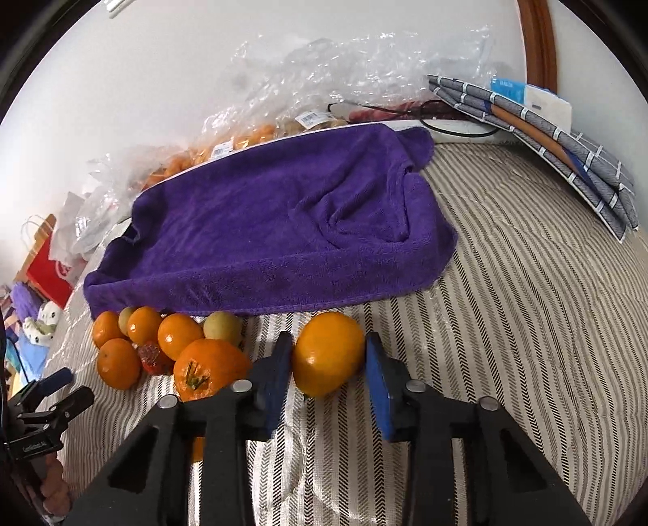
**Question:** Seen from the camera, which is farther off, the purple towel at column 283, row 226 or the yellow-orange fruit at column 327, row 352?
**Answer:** the purple towel

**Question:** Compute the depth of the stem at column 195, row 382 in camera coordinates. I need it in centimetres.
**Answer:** 9.5 centimetres

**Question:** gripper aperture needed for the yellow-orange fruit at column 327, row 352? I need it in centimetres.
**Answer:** 4.0 centimetres

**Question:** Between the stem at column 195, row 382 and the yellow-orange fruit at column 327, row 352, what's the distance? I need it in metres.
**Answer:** 0.063 metres

